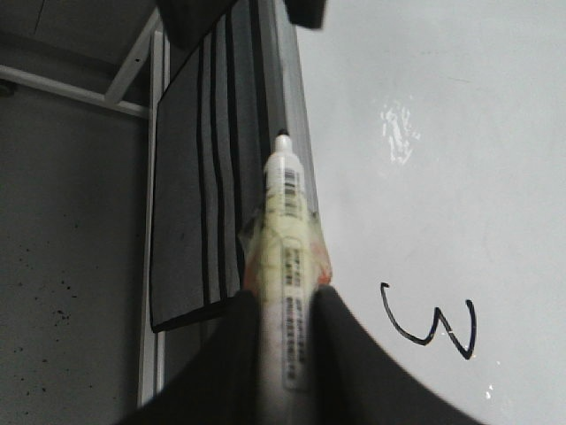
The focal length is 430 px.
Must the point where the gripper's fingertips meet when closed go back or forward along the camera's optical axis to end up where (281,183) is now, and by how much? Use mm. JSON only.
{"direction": "forward", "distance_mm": 20}

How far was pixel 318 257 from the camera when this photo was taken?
0.405ft

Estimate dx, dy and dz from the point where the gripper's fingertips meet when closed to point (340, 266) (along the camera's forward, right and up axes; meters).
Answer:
(0.203, 0.039, -0.015)

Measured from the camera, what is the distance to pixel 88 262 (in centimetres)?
100.3

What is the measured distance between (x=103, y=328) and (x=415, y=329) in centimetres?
87.0

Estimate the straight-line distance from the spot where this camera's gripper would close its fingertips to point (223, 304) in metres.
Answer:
0.364

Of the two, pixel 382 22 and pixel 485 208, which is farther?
pixel 382 22

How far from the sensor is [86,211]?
40.82 inches

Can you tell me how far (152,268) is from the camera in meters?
0.643

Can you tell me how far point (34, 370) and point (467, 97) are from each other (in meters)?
0.935

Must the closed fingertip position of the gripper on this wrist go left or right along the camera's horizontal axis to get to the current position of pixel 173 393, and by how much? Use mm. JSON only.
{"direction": "left", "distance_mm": 19}

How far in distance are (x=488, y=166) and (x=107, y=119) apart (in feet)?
3.468

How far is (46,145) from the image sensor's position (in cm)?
103.3

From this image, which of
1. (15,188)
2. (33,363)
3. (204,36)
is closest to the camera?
(204,36)

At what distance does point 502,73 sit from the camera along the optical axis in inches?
12.87

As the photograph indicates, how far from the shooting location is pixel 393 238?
1.031 feet

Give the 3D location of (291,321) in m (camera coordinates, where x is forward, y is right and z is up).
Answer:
(0.098, 0.001, -0.027)

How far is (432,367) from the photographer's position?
0.279 m

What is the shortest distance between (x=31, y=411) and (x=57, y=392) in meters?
0.053

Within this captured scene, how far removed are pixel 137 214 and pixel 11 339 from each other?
0.379 meters

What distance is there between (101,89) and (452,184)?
101.1 centimetres

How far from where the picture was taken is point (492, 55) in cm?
33.5

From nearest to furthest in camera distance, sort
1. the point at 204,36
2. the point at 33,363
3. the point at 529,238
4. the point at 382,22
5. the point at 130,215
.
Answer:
the point at 529,238
the point at 382,22
the point at 204,36
the point at 33,363
the point at 130,215

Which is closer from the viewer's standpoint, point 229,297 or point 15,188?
point 229,297

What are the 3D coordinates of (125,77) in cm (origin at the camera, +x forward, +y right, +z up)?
(99.6, -36.9, 28.6)

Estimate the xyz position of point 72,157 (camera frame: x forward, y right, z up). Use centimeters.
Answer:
(106.0, -51.9, 11.1)

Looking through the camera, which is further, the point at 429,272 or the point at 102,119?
the point at 102,119
